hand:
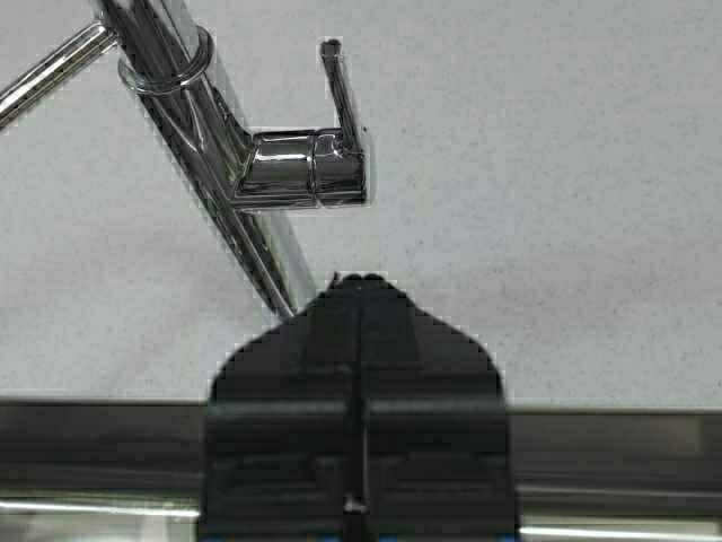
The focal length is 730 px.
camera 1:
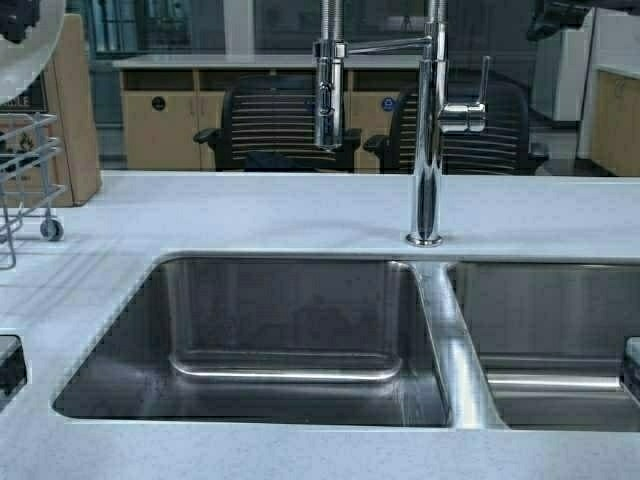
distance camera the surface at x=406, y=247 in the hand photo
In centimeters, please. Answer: 38.7 centimeters
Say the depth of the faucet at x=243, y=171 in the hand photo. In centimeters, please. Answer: 29.2 centimeters
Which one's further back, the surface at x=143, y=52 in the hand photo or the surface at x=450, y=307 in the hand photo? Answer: the surface at x=450, y=307 in the hand photo
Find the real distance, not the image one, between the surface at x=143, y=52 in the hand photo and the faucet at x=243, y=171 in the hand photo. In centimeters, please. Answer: 6.6 centimeters
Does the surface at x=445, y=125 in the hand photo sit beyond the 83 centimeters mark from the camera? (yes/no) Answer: no
